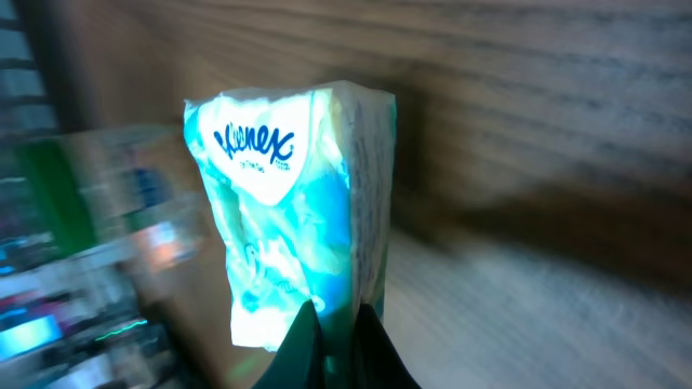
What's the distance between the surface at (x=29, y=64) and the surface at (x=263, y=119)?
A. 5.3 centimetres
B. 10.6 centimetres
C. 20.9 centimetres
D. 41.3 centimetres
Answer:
D. 41.3 centimetres
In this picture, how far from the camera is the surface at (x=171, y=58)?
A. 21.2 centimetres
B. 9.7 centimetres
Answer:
A. 21.2 centimetres
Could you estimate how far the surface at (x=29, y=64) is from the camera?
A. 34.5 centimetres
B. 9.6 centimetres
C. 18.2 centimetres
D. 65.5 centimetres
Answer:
A. 34.5 centimetres
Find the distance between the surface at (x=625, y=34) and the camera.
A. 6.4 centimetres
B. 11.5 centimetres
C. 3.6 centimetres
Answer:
A. 6.4 centimetres
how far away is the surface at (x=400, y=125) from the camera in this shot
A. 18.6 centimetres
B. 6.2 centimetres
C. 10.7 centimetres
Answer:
C. 10.7 centimetres
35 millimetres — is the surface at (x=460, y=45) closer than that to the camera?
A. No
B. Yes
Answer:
A. No
